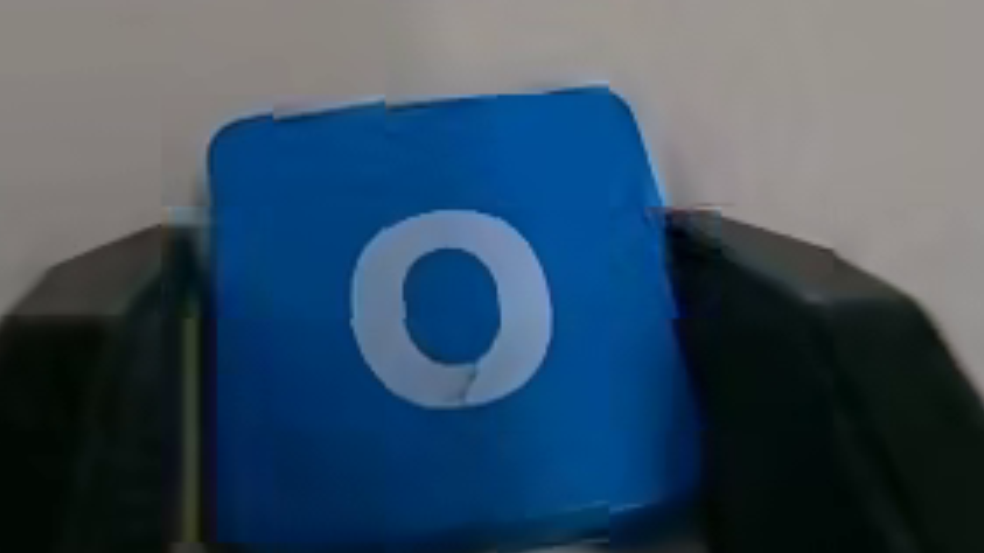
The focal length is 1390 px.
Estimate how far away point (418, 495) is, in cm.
9.0
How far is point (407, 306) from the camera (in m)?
0.095
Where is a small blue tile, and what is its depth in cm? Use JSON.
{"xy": [446, 327], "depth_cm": 9.4}
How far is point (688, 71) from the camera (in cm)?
11.6
